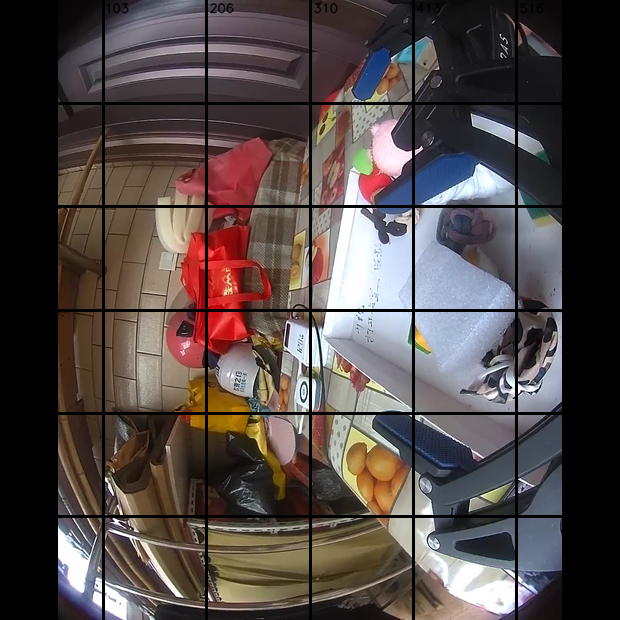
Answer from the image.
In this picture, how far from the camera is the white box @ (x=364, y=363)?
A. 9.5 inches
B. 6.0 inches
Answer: A.
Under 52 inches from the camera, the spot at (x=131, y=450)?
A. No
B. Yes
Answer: B.
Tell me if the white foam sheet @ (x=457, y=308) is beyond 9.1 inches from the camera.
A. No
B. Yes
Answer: A.
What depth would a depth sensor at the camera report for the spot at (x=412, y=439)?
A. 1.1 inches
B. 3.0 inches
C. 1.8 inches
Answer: B.
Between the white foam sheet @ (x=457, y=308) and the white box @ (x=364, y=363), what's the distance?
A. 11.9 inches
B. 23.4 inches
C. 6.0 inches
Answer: C.
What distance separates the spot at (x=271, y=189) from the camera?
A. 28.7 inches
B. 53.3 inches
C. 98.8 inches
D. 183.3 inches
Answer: A.
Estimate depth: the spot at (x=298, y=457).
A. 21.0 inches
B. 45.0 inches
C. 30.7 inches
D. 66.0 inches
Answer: C.
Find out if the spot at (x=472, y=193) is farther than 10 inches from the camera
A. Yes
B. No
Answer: B.
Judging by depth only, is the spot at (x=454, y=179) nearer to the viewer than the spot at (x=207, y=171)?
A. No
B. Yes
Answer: B.
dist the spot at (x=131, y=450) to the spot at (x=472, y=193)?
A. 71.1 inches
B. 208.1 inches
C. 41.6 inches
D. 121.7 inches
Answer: C.
